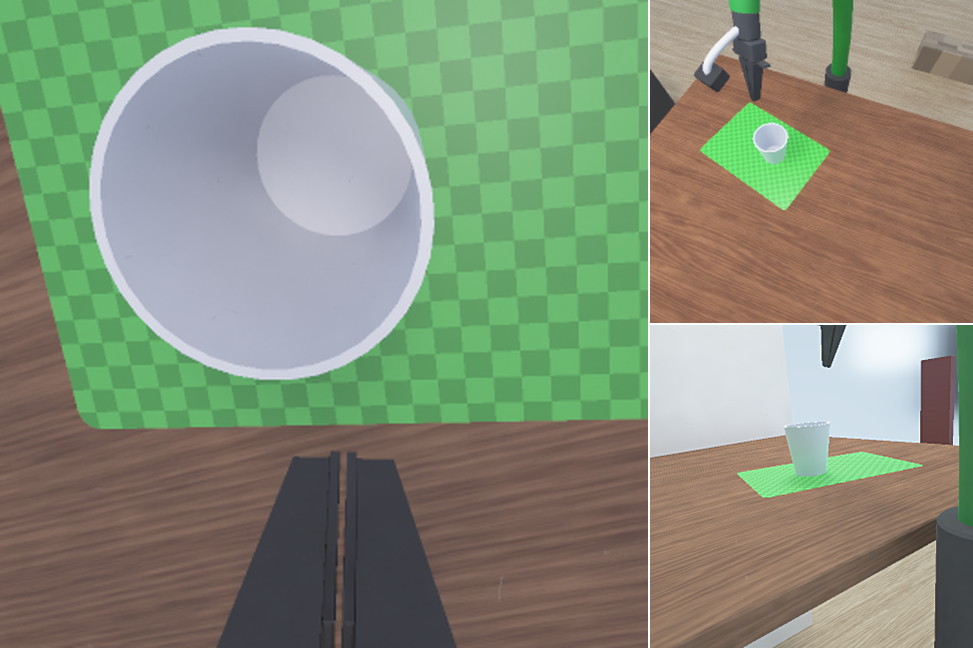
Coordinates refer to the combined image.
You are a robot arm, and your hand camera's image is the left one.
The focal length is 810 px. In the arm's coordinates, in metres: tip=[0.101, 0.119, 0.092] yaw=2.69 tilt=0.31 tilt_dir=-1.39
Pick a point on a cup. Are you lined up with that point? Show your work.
Cup: pixel (262, 203)
Going straight down, the gripper lands at: (454, 194)
Gap right in the image ≈ -0.066 m
Gap up in the image ≈ -0.005 m
Image right, in the arm's axes = (cos(yaw), sin(yaw)) = (cos(2.69), sin(2.69)) = (-0.900, 0.436)
Image up, in the arm's axes = (-sin(yaw), cos(yaw)) = (-0.436, -0.900)
Move = gap right × image right + gap up × image up = -0.066 × (-0.900, 0.436) + (-0.005) × (-0.436, -0.900) = (0.062, -0.024) m
New position = tip + move = (0.101, 0.119) + (0.062, -0.024) = (0.163, 0.095) m
Distance to move = √(0.062² + (-0.024)²) = 0.066 m
Lined up (within 0.02 m)? 0.066 ≥ 0.02, so no
